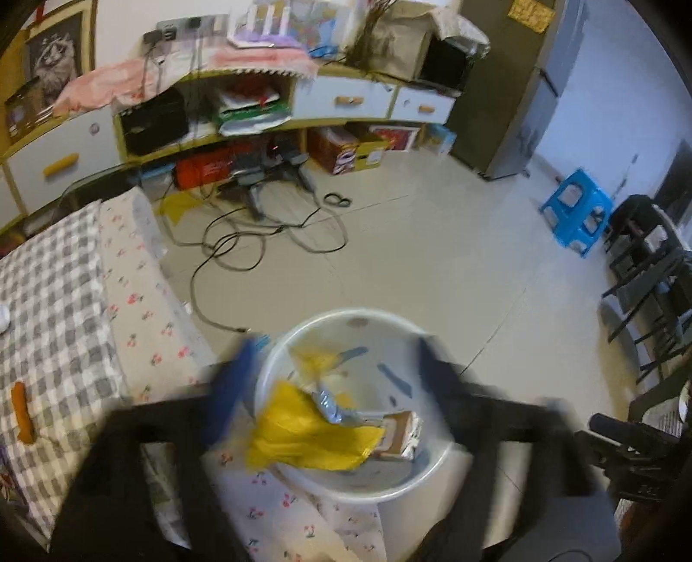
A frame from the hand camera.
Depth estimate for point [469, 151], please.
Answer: 53.1 in
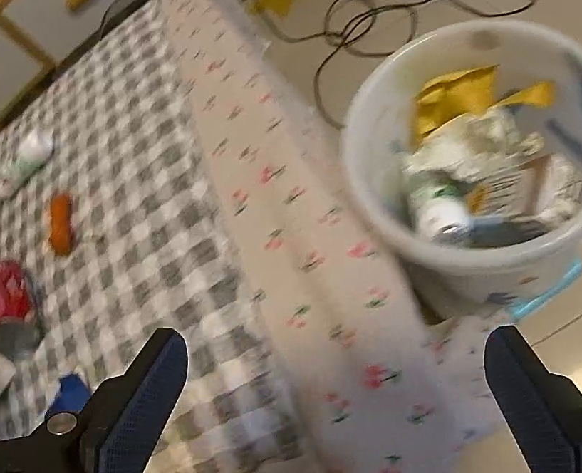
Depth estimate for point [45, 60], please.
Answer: 34.4 in
